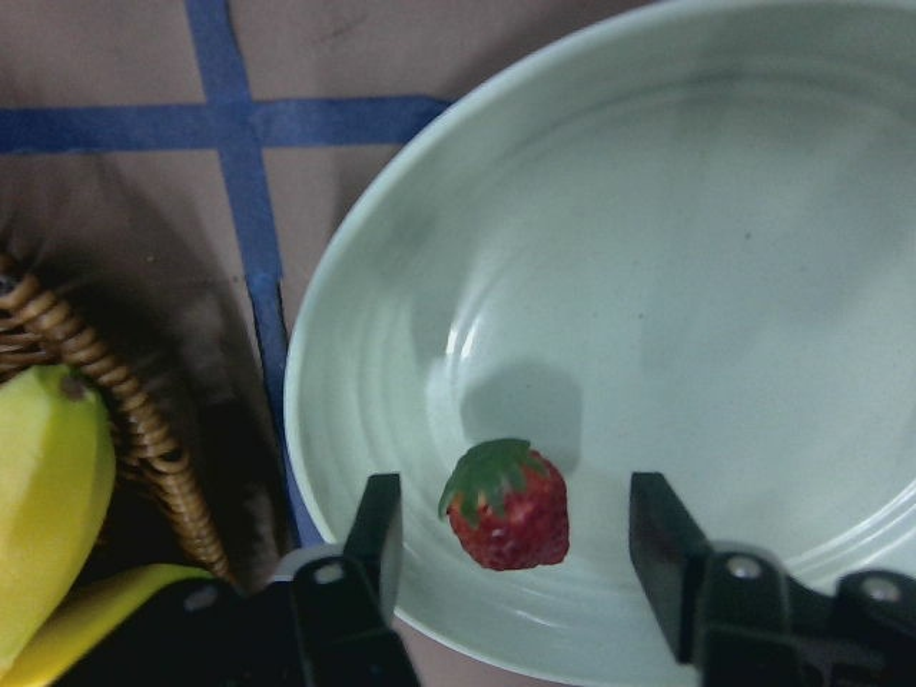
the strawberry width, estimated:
35 mm.
